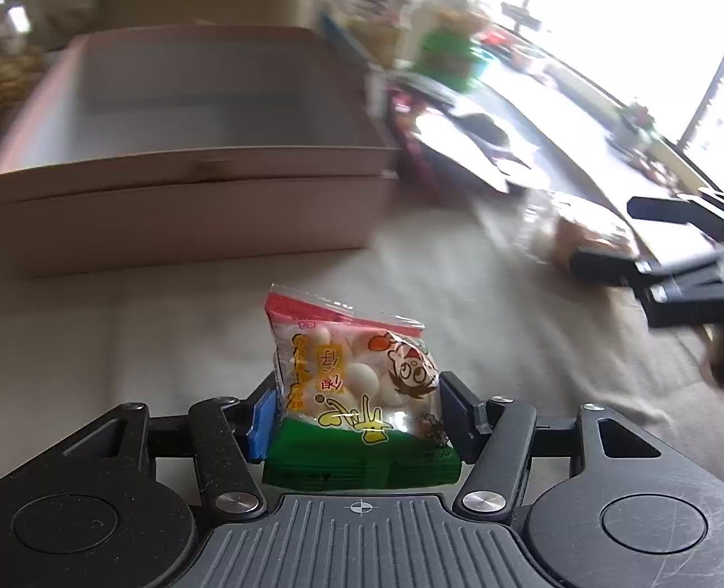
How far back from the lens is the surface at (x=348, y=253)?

roughly 239 millimeters

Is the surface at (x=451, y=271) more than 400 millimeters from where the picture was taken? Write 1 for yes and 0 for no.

0

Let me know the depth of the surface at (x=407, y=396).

roughly 124 millimeters

